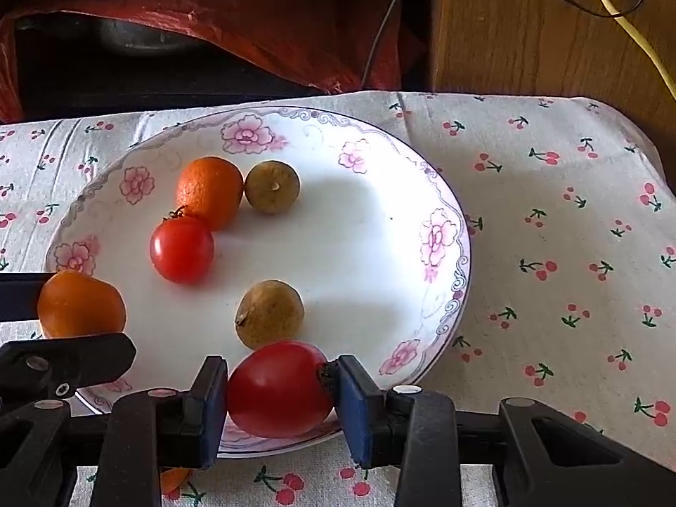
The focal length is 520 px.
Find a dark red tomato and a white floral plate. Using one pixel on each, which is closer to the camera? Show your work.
Dark red tomato: pixel (277, 397), depth ≈ 12.7 cm
White floral plate: pixel (372, 244), depth ≈ 23.5 cm
Comparison: 12.7 < 23.5
Closer to the camera: dark red tomato
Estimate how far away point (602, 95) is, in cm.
28.4
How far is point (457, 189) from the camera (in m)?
0.26
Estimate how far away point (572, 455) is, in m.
0.07
